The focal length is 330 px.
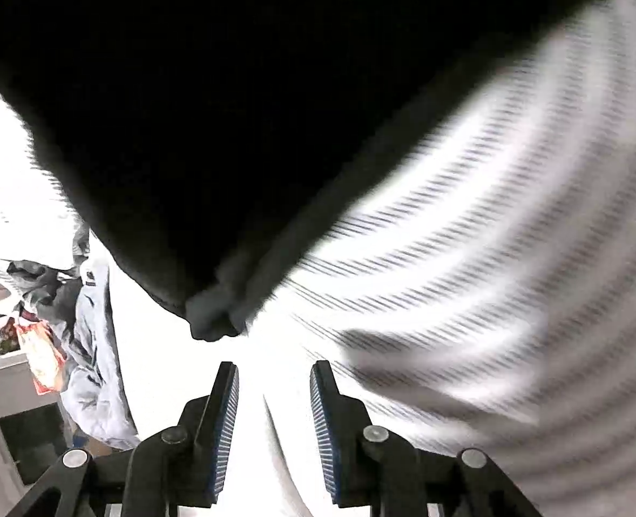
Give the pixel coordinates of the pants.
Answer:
[227, 82]

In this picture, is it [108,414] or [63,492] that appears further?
[108,414]

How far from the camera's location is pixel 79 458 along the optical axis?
0.057 meters

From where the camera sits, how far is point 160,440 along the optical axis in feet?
0.224

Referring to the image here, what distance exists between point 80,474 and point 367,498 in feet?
0.233

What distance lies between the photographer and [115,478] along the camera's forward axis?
0.057 metres

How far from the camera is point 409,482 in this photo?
0.061m

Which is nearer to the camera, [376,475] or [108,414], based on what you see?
[376,475]

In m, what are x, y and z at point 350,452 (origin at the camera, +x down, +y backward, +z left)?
(0.049, -0.074, -0.010)

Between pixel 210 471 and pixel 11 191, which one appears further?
pixel 11 191

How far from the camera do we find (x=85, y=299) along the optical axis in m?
0.718

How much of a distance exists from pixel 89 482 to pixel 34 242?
80.8 centimetres

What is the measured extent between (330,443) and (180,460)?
0.039m

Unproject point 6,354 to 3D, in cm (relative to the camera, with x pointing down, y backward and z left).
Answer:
(93.7, -221.2, 322.9)

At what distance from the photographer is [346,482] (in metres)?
0.065

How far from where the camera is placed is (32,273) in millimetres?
726

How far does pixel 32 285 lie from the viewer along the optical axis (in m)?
0.730
